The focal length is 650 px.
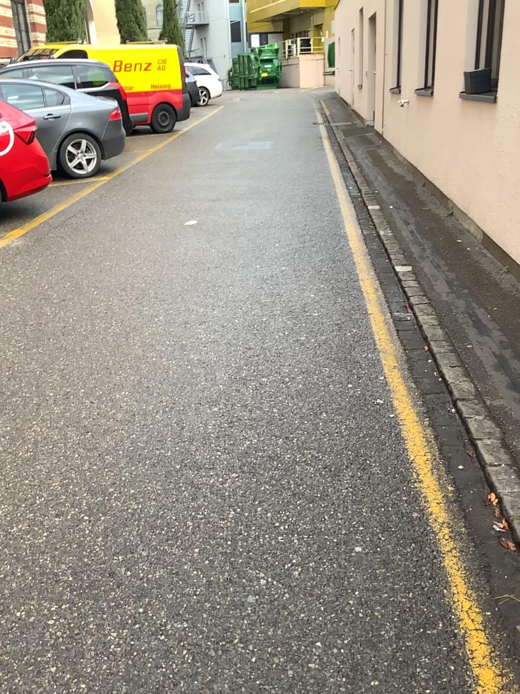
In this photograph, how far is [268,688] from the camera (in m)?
1.72

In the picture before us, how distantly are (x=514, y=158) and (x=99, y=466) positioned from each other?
345cm

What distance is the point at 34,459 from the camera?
2.71 metres

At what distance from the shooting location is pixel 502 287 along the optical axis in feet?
14.3

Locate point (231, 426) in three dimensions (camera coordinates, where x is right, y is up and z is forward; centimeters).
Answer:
(-13, -36, 294)

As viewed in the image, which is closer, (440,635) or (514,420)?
(440,635)

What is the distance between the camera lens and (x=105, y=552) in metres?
2.19

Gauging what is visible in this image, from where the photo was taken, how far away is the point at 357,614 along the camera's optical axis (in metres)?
1.94

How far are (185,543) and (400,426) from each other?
116 centimetres

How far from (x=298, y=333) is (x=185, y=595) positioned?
212 centimetres

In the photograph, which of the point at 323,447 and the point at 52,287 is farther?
the point at 52,287

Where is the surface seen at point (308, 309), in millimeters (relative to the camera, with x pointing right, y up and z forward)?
(314, 246, 4261)

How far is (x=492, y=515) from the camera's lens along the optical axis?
7.68 ft

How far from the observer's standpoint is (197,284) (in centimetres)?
464

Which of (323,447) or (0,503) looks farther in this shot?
(323,447)

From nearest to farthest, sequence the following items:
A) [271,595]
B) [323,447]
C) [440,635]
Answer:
[440,635] < [271,595] < [323,447]

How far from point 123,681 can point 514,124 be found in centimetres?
413

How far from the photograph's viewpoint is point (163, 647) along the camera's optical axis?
1832 mm

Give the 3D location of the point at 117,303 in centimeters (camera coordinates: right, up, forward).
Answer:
(-96, 30, 439)

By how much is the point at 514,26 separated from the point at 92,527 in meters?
4.04

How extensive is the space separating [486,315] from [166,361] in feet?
6.30

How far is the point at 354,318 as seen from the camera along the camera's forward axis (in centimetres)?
415

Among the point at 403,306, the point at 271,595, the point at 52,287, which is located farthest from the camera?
the point at 52,287
